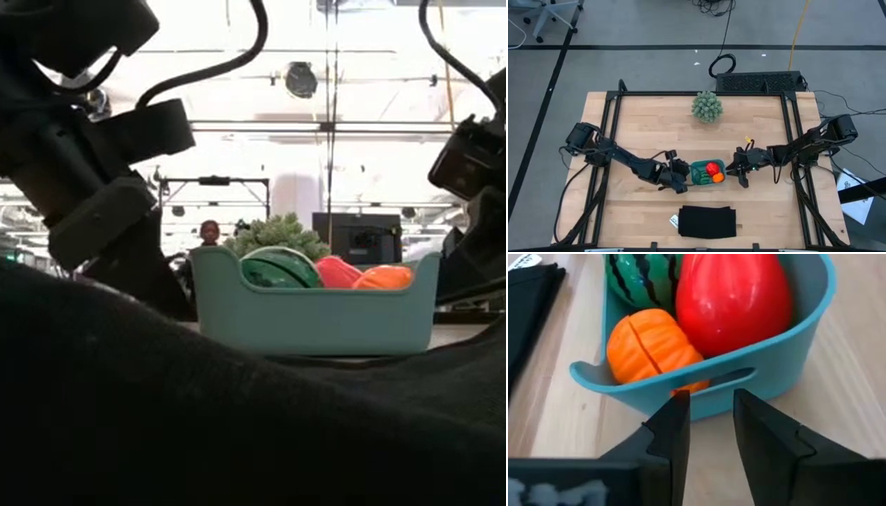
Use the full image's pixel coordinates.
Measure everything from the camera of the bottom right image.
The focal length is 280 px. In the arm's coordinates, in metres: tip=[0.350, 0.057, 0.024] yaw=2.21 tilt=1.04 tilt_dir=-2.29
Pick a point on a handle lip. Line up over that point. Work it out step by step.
Handle lip: pixel (707, 379)
Where the gripper would land: (710, 399)
Gap right in the image: about 0.002 m
Gap up in the image: about 0.003 m
Image right, in the arm's axes = (cos(yaw), sin(yaw)) = (cos(2.21), sin(2.21)) = (-0.597, 0.803)
Image up, in the arm's axes = (-sin(yaw), cos(yaw)) = (-0.803, -0.597)
Move = gap right * image right + gap up * image up = 0.002 * (-0.597, 0.803) + 0.003 * (-0.803, -0.597) = (-0.004, 0.000) m
Goal = tip + move = (0.350, 0.057) + (-0.004, 0.000) = (0.346, 0.057) m
Length of the move = sqrt((-0.004)^2 + 0.000^2) = 0.004 m
Lined up to begin with (within 0.02 m)? 0.004 < 0.02, so yes
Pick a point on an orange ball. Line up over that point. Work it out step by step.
Orange ball: pixel (648, 347)
Where the gripper would land: (710, 399)
Gap right in the image: about -0.022 m
Gap up in the image: about 0.021 m
Image right, in the arm's axes = (cos(yaw), sin(yaw)) = (cos(2.21), sin(2.21)) = (-0.597, 0.803)
Image up, in the arm's axes = (-sin(yaw), cos(yaw)) = (-0.803, -0.597)
Move = gap right * image right + gap up * image up = -0.022 * (-0.597, 0.803) + 0.021 * (-0.803, -0.597) = (-0.004, -0.030) m
Goal = tip + move = (0.350, 0.057) + (-0.004, -0.030) = (0.346, 0.027) m
Length of the move = sqrt((-0.004)^2 + (-0.030)^2) = 0.030 m
Lined up to begin with (within 0.02 m)? 0.030 >= 0.02, so no
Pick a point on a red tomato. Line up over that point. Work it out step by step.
Red tomato: pixel (733, 288)
Where the gripper would land: (710, 399)
Gap right in the image: about 0.017 m
Gap up in the image: about 0.040 m
Image right, in the arm's axes = (cos(yaw), sin(yaw)) = (cos(2.21), sin(2.21)) = (-0.597, 0.803)
Image up, in the arm's axes = (-sin(yaw), cos(yaw)) = (-0.803, -0.597)
Move = gap right * image right + gap up * image up = 0.017 * (-0.597, 0.803) + 0.040 * (-0.803, -0.597) = (-0.042, -0.010) m
Goal = tip + move = (0.350, 0.057) + (-0.042, -0.010) = (0.308, 0.047) m
Length of the move = sqrt((-0.042)^2 + (-0.010)^2) = 0.043 m
Lined up to begin with (within 0.02 m)? 0.043 >= 0.02, so no
